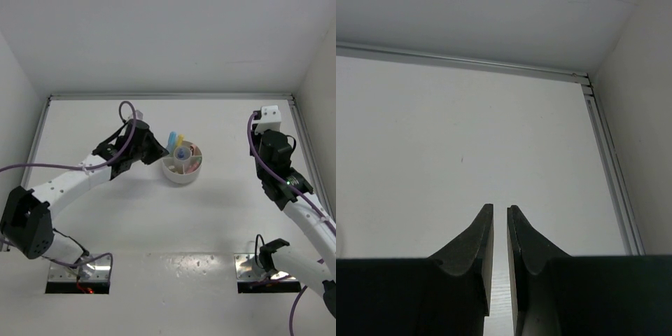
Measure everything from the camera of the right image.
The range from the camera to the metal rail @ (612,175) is 21.0 in.
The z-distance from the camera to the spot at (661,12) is 19.3 in.
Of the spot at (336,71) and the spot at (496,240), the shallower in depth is the spot at (496,240).
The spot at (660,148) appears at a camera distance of 19.3 in.
